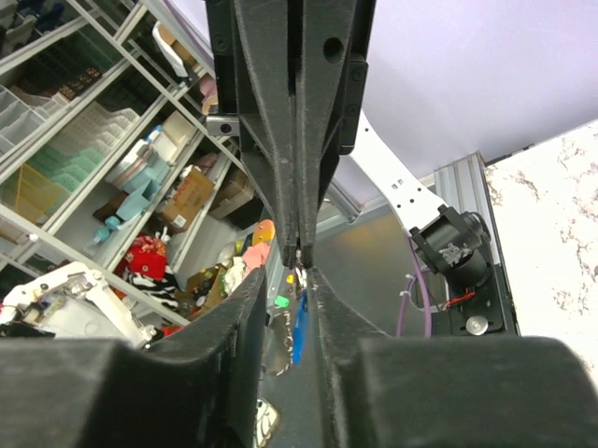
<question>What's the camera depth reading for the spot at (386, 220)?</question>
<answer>80.1cm</answer>
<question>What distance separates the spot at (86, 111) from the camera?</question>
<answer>228.3cm</answer>
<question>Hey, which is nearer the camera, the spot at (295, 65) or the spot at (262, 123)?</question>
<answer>the spot at (295, 65)</answer>
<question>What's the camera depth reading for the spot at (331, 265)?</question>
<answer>83.0cm</answer>
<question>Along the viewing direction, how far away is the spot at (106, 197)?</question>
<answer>234.6cm</answer>
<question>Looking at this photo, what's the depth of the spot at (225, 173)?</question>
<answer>279.1cm</answer>
